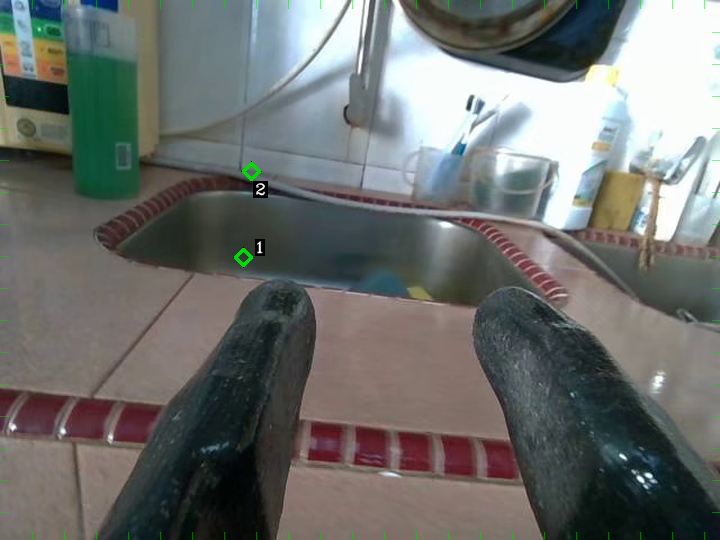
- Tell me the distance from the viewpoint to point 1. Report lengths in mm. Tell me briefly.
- Its depth is about 643 mm.
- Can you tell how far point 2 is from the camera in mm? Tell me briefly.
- It's roughly 700 mm from the lens.
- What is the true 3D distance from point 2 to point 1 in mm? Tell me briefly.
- Looks like 146 mm.
